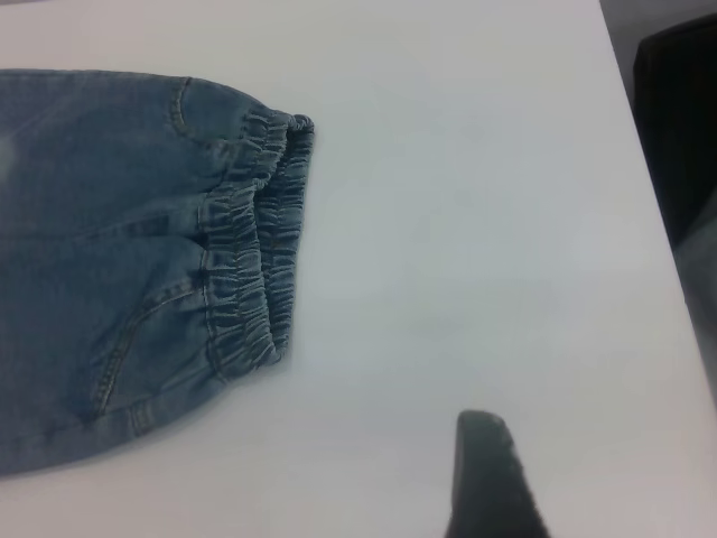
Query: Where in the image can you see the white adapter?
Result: I can't tell, because I don't see any white adapter.
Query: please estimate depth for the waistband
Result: 19.0 inches
